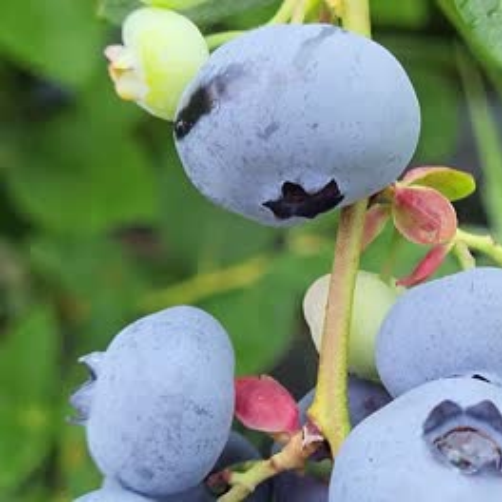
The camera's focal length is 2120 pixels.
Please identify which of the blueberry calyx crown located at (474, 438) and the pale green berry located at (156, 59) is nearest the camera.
blueberry calyx crown

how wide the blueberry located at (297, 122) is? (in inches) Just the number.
0.7

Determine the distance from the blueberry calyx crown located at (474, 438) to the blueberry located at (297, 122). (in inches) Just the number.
1.0

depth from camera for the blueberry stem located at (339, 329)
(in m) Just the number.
0.145

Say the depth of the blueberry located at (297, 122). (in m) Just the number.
0.143

